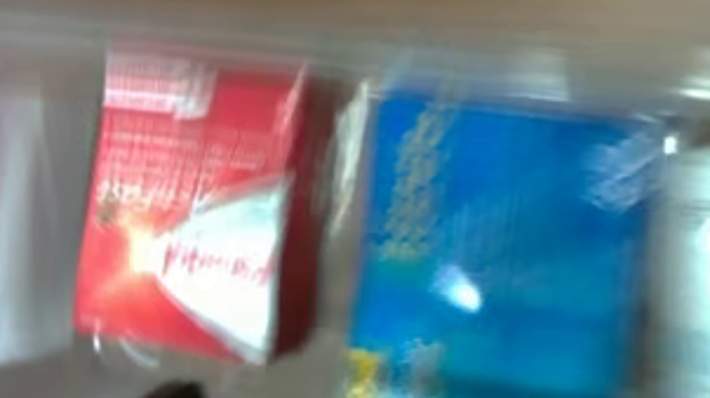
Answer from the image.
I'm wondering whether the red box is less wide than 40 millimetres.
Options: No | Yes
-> No
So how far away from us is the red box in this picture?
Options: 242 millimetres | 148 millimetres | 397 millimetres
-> 242 millimetres
